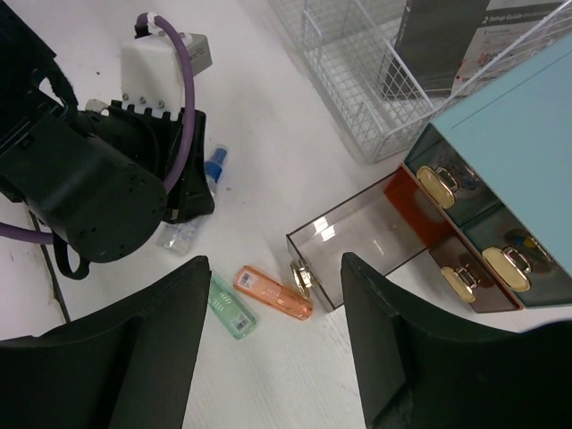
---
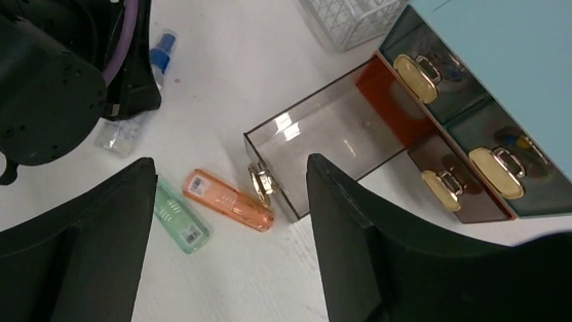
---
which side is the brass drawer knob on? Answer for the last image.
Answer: Right
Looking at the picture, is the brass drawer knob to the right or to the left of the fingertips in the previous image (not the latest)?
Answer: Right
